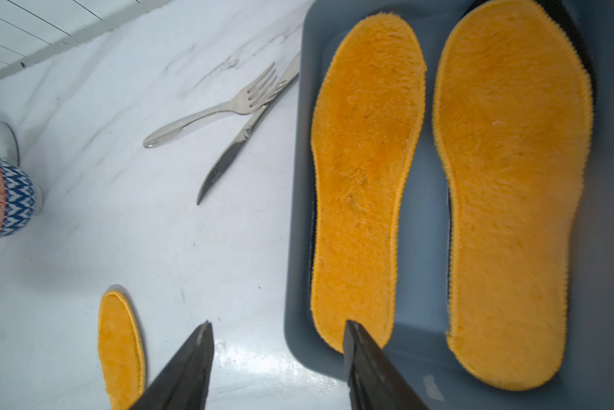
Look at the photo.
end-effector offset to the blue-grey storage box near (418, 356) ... right: 4.2 in, down: 3.7 in and forward: 2.1 in
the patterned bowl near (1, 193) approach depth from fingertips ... 8.9 in
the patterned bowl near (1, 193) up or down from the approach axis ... down
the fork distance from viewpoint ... 9.8 in
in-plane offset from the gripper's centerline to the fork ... left: 1.3 in and up: 2.5 in
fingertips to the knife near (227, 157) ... left: 2.3 in, up: 0.4 in and forward: 7.3 in
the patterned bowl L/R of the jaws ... left
